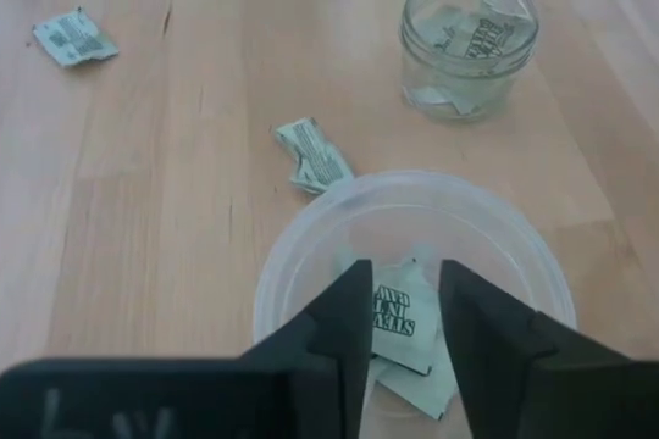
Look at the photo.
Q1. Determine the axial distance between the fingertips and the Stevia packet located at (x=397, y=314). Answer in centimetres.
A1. ~5.1 cm

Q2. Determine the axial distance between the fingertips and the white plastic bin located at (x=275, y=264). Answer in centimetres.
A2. ~3.6 cm

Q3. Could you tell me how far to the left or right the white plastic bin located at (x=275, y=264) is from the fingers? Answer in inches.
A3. 1.8 in to the left

